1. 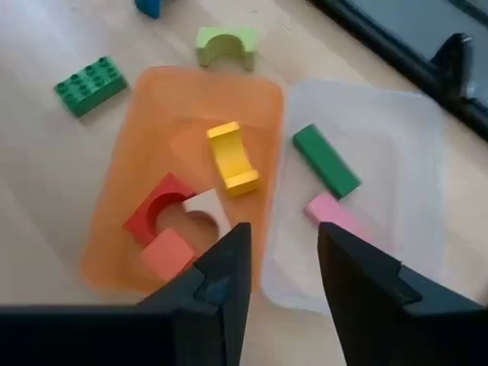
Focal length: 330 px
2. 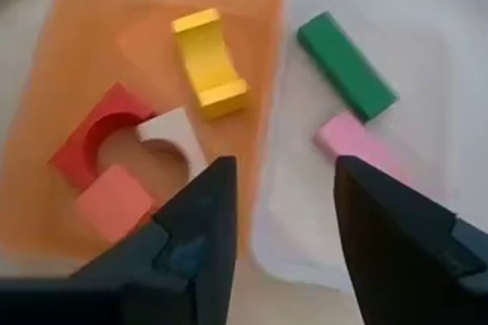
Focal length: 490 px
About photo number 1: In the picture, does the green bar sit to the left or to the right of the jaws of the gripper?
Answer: right
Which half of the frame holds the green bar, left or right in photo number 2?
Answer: right
